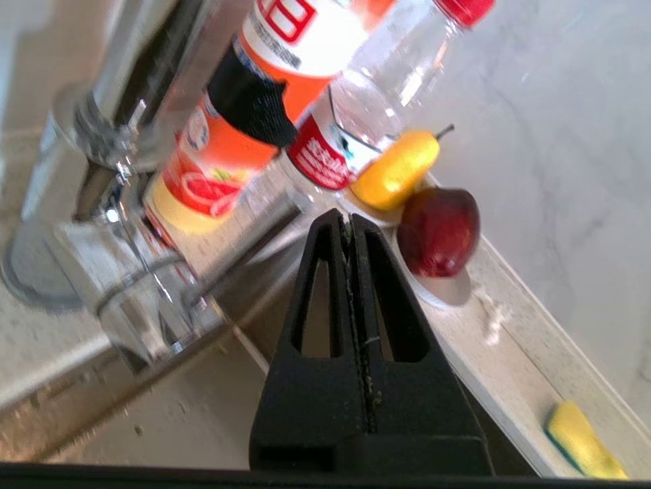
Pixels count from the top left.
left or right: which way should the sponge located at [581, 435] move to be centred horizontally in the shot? left
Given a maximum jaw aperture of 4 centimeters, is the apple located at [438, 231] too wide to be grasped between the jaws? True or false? true
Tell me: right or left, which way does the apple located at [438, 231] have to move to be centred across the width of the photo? left
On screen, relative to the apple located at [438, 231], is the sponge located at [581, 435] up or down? down
